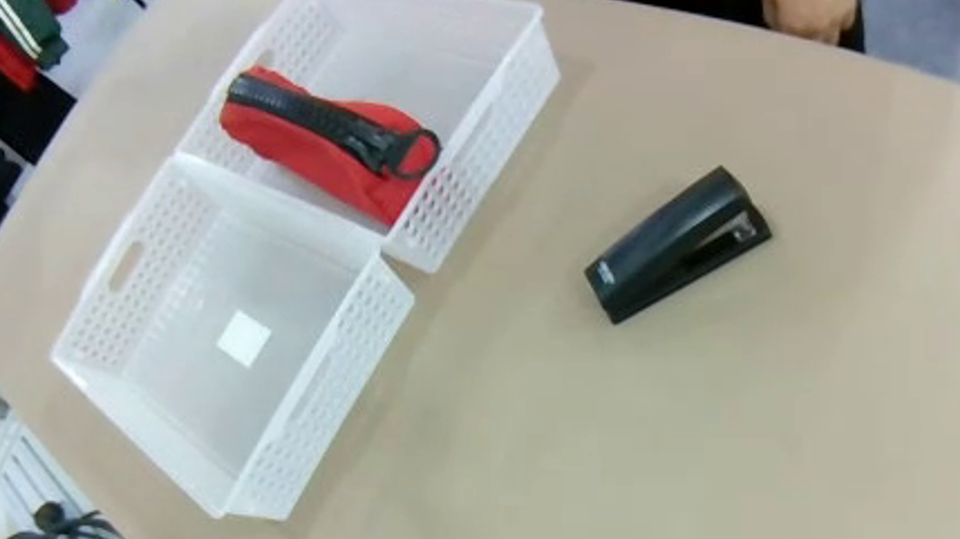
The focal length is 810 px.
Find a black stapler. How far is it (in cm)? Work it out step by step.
Location: (708, 227)
Opposite edges: (597, 299), (748, 199)
Size in pixels = sqrt((748 - 597)^2 + (299 - 199)^2) = 181 px
Actual size ≈ 11.1 cm
Distance = focal length * actual size / size in pixels = 810 * 11.1 / 181 = 49.7 cm
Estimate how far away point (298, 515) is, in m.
0.573
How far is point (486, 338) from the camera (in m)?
0.561
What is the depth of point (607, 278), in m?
0.497
